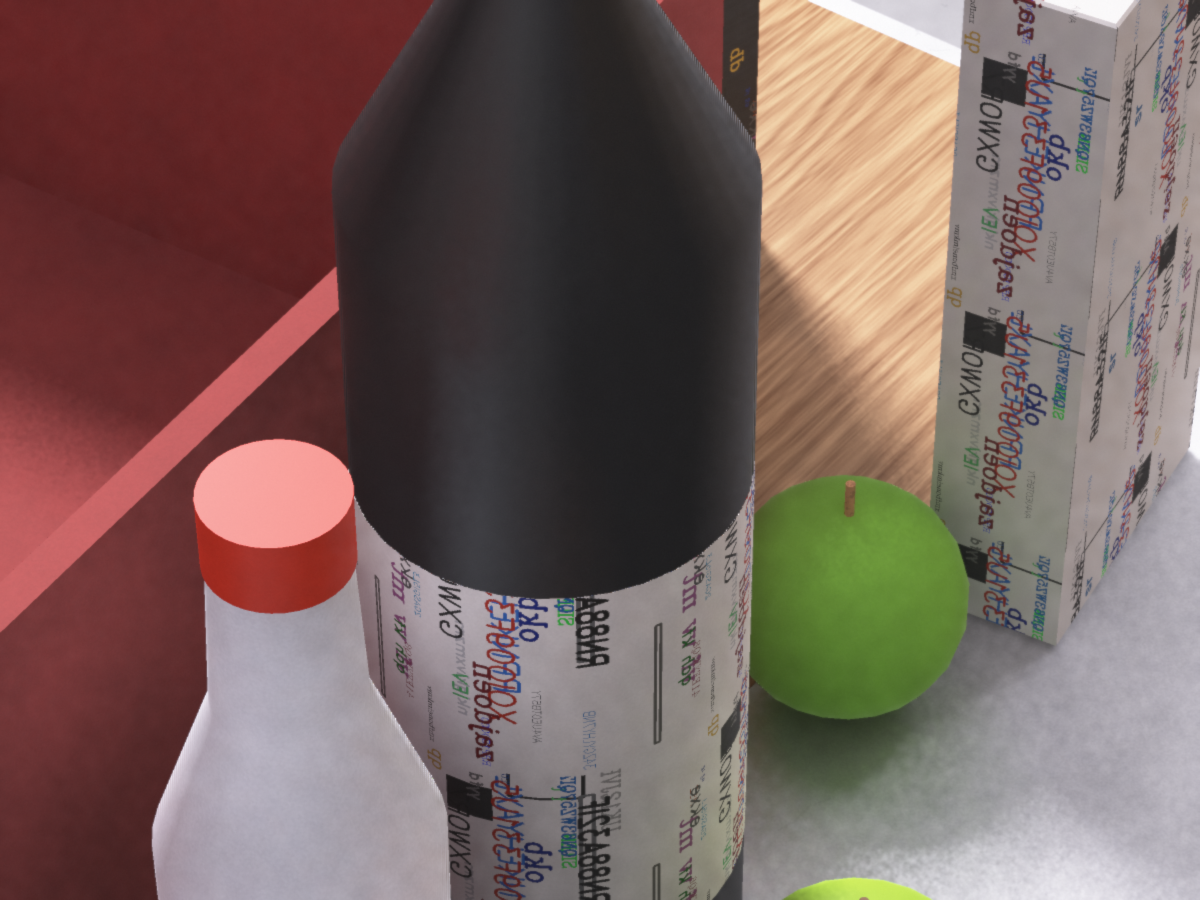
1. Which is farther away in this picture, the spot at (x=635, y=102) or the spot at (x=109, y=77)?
the spot at (x=109, y=77)
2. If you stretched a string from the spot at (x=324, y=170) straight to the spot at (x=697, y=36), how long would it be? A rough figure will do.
approx. 6in
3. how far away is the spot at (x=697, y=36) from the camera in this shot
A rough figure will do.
approx. 40in
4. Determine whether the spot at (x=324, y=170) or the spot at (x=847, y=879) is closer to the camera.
the spot at (x=847, y=879)
